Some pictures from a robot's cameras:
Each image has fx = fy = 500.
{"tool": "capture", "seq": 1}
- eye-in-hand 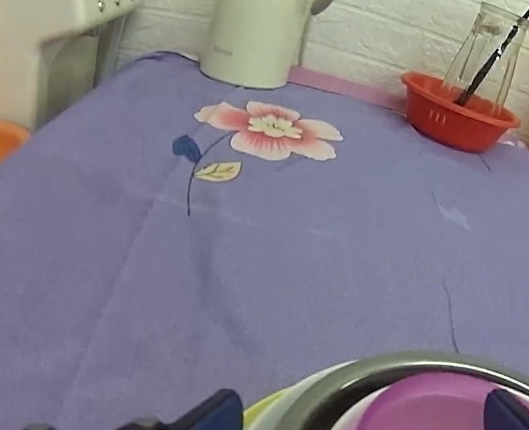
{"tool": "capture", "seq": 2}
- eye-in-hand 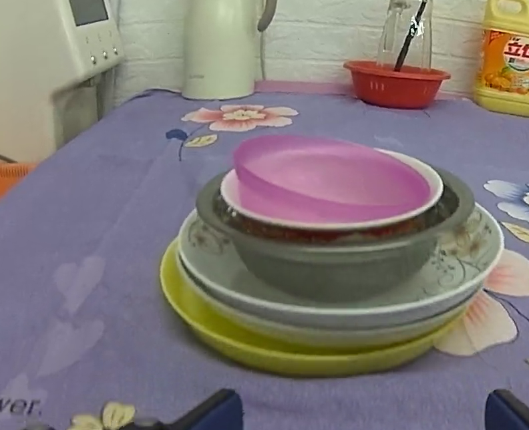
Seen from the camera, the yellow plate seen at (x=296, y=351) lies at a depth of 21.2 centimetres.
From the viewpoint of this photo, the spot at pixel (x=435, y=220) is 21.2 centimetres away.
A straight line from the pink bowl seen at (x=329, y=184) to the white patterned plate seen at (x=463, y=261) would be 8.4 centimetres long.
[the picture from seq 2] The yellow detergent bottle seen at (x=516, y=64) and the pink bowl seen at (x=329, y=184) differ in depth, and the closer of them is the pink bowl.
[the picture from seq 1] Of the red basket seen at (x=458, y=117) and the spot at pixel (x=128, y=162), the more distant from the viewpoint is the red basket seen at (x=458, y=117).
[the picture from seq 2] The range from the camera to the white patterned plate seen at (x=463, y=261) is 22.4 centimetres.
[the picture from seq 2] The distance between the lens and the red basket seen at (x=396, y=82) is 75.2 centimetres.
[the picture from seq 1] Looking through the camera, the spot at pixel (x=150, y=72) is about 63.0 centimetres away.
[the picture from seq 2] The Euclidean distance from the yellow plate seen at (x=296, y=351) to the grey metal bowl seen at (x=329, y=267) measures 4.1 centimetres.
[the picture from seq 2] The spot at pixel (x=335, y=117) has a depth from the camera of 68.9 centimetres.
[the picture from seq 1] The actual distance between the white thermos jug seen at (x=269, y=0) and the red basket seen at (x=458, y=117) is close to 29.1 centimetres.
